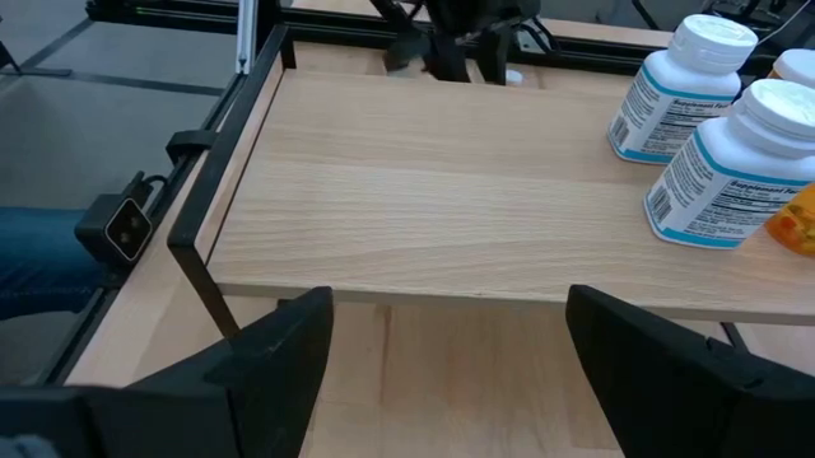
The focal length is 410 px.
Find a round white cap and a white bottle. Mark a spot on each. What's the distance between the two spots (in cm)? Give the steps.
Round white cap: at (715, 43), depth ≈ 21.3 cm
White bottle: at (685, 87), depth ≈ 23.0 cm
Difference in the image plane ≈ 1.7 cm
Depth difference = 23.0 - 21.3 = 1.7 cm
Total distance = √(difference in the image plane² + depth difference²) = √(1.7² + 1.7²) = 2.4 cm
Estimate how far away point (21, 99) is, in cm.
182.5
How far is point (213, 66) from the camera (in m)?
2.109
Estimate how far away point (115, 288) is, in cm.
34.5
